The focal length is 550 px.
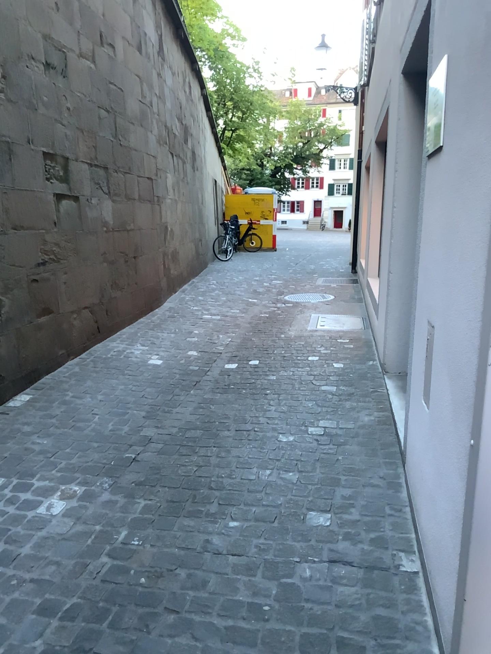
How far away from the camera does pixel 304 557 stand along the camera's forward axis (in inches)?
78.4

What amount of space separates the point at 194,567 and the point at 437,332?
1187 millimetres

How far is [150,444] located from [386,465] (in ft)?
4.09

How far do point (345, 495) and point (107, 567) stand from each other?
1.03 m

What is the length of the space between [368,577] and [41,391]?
8.78 ft

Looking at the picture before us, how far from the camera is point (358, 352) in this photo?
4.59 meters

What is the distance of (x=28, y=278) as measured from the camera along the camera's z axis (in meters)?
3.85

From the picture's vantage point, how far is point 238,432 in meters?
3.12

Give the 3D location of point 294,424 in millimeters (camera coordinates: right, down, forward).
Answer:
(291, 611, 3195)

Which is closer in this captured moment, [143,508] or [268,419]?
[143,508]

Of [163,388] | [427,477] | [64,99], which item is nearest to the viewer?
[427,477]

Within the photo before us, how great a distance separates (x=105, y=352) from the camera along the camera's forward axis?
466 cm

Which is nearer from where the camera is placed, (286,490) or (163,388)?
(286,490)

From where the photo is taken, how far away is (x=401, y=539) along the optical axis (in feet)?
6.80

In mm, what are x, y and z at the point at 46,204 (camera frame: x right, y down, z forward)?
(-1483, -864, 4078)

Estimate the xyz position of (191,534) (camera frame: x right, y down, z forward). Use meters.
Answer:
(-0.21, 0.85, 2.17)

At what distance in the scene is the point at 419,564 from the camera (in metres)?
1.92

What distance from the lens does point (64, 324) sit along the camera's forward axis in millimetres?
4367

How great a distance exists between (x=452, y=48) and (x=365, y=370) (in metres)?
2.83

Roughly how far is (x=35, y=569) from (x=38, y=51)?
3.67 meters

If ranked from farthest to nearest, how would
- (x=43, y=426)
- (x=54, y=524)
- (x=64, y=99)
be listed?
1. (x=64, y=99)
2. (x=43, y=426)
3. (x=54, y=524)

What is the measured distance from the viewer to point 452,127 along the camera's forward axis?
1610mm

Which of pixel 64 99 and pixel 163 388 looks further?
pixel 64 99
